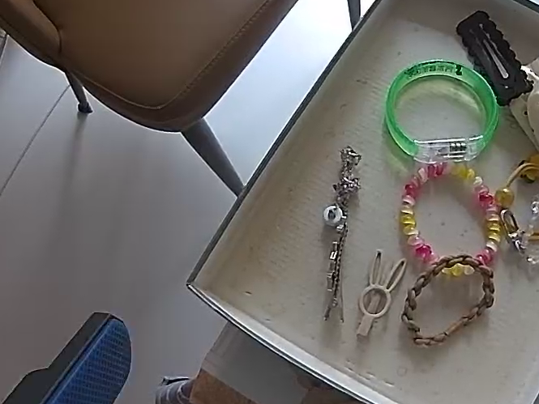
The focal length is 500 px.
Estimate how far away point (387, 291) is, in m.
0.300
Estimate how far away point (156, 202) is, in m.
0.952
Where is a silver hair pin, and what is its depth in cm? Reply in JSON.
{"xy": [346, 185], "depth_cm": 32.1}
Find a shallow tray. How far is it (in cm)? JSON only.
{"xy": [472, 390], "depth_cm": 28.2}
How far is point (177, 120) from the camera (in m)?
0.533
